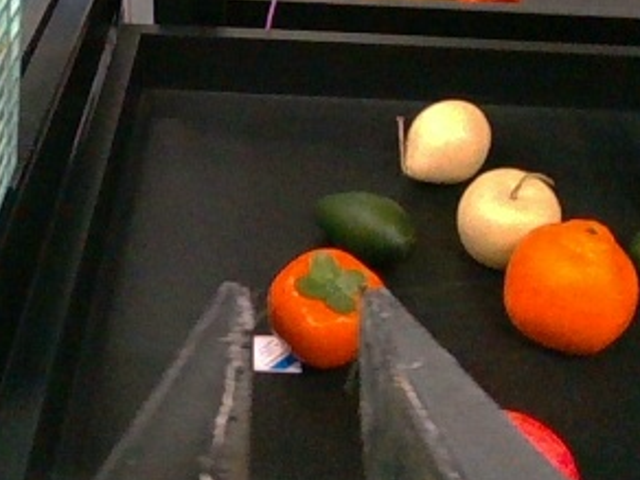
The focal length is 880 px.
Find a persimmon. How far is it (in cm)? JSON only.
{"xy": [318, 334], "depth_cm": 61.0}
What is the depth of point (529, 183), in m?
0.73
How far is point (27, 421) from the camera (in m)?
0.50
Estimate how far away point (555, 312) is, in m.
0.63
